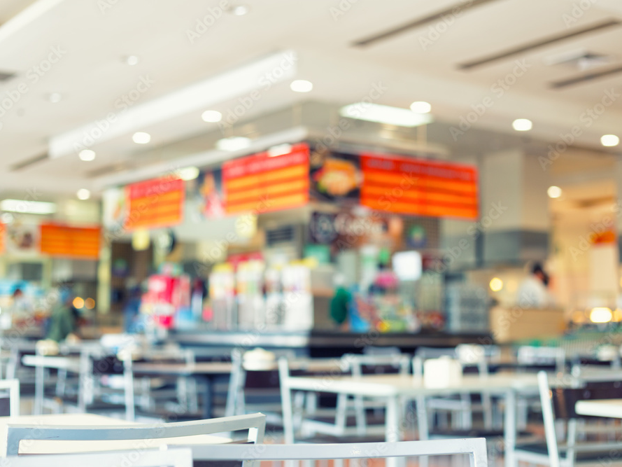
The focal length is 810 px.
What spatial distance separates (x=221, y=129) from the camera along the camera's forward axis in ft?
23.3

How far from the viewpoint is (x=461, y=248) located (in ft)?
32.7

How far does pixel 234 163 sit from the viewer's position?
6.81m

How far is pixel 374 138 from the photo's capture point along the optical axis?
661cm

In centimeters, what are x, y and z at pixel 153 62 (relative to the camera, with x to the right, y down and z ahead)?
(-115, -124, 589)

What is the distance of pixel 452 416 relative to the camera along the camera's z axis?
669cm

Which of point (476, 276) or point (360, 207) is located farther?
point (476, 276)

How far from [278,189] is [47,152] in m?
3.88

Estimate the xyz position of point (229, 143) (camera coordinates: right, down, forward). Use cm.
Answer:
(-71, -79, 713)

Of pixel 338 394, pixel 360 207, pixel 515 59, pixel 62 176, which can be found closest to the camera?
pixel 338 394

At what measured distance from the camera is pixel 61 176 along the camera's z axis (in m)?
10.2

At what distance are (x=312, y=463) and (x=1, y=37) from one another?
3404mm

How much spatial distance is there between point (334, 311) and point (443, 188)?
1.35m

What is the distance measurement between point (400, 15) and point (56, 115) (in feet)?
12.5

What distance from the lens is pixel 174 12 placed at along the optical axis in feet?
15.8

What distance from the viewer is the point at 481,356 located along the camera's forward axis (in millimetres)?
5206

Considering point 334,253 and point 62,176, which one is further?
point 62,176

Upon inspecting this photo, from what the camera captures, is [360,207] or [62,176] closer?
[360,207]

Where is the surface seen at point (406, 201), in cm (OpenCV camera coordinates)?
(76, -26, 647)

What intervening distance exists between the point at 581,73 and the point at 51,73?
3.97 m

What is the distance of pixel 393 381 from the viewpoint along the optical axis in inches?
140

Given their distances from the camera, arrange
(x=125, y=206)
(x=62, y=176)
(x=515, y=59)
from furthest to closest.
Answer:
(x=62, y=176), (x=125, y=206), (x=515, y=59)

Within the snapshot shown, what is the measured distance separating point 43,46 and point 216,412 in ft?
8.96
